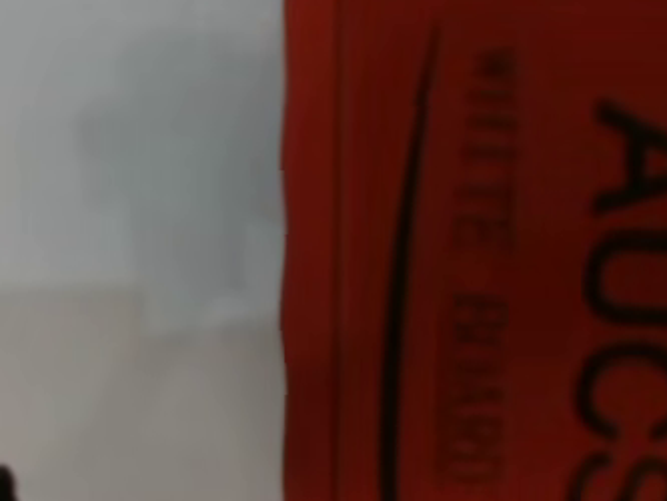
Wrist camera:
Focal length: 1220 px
What's the depth to the point at (179, 261)? Use centimetres. A rough figure will do. Answer in JSON.
=> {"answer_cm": 16}
30 cm: is the point at (175, 145) farther than that from the camera? Answer in JSON.
=> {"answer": false}
Which sits in front relative to the camera, the point at (395, 137) or the point at (225, 31)? Answer in JSON.
=> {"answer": "point at (395, 137)"}
What's the z-distance of the point at (141, 339) from the camera? Use centimetres. A rough figure will do. Answer in JSON.
=> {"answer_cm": 16}
